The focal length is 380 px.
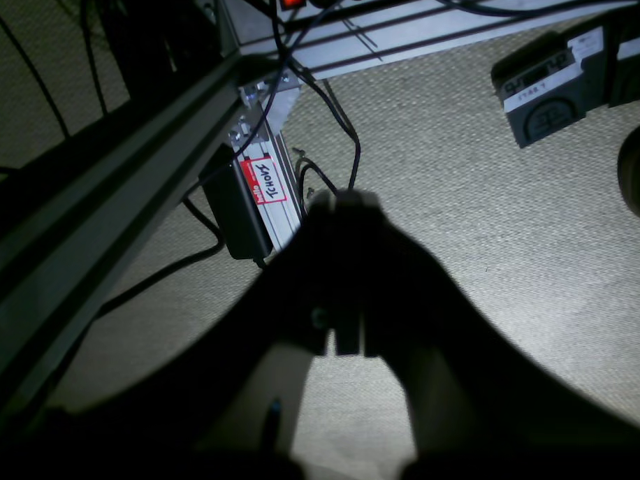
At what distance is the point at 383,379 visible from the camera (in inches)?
35.90

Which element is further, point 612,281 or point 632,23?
point 612,281

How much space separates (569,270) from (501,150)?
295 millimetres

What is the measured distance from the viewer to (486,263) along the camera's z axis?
2.260 ft

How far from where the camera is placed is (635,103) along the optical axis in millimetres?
505

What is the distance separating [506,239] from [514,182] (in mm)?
111

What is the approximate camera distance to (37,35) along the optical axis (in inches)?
23.73

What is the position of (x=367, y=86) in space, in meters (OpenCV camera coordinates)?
(0.068, -0.215, 0.532)

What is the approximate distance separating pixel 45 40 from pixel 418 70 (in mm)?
554

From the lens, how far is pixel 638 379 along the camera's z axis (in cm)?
82.5

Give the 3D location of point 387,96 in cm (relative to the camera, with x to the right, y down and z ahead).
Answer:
(9.6, -20.5, 53.7)

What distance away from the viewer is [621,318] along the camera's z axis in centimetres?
73.0

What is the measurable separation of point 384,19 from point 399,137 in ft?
0.584

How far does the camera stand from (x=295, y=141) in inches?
23.18

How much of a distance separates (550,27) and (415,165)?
24.9 centimetres

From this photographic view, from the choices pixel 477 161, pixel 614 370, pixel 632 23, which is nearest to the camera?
pixel 632 23

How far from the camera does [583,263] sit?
0.667m

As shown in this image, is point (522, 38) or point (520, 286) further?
point (520, 286)

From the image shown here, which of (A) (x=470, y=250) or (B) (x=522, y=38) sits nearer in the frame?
(B) (x=522, y=38)

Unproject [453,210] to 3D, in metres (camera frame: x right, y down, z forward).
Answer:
(0.228, -0.050, 0.633)

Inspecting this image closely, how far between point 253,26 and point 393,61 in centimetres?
19.0

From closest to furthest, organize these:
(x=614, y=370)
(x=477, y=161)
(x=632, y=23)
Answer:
1. (x=632, y=23)
2. (x=477, y=161)
3. (x=614, y=370)

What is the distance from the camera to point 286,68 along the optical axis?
45.7 centimetres
